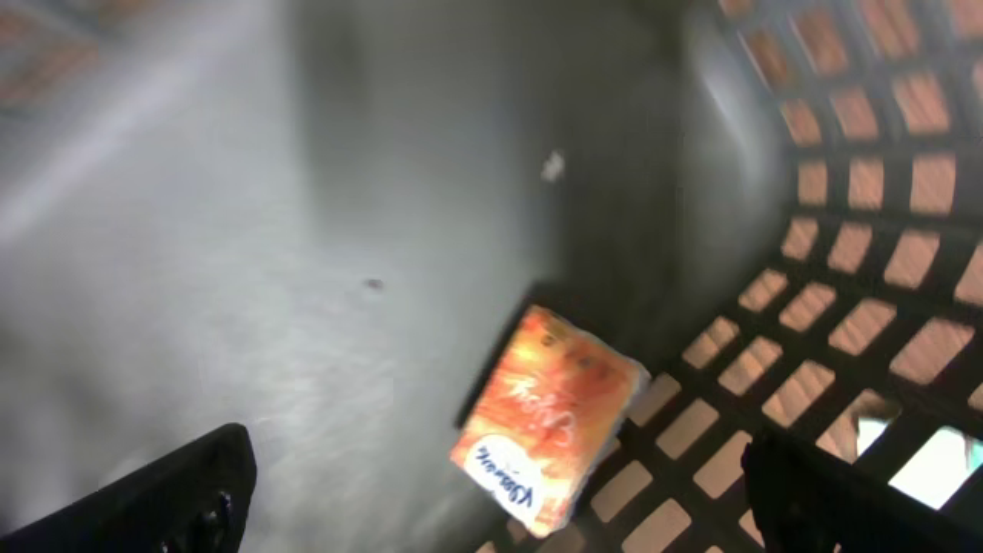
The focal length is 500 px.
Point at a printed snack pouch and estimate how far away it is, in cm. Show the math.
Position in the image: (561, 389)
Endpoints: (498, 501), (592, 336)
Size in the image = √((592 − 498)² + (501 − 336)²) = 190 px
True size ≈ 7.4 cm
Distance from the camera = focal length × true size / size in the image = 500 × 7.4 / 190 = 19.5 cm
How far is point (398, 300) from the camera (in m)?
0.21
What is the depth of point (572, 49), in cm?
20.5
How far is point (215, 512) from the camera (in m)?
0.08
